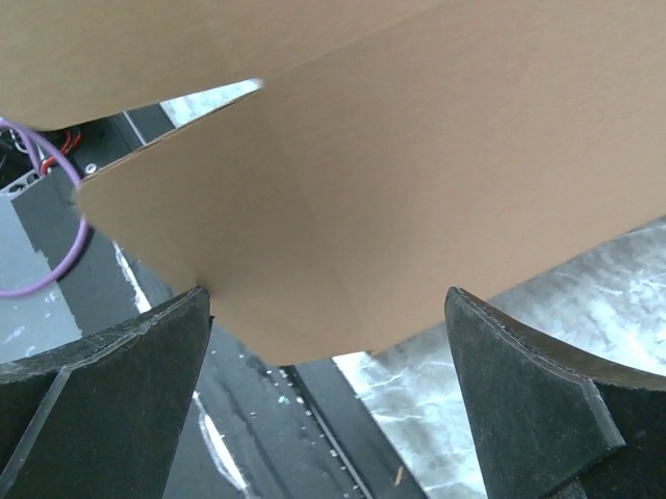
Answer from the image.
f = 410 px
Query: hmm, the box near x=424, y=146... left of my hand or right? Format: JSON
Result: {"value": "right"}
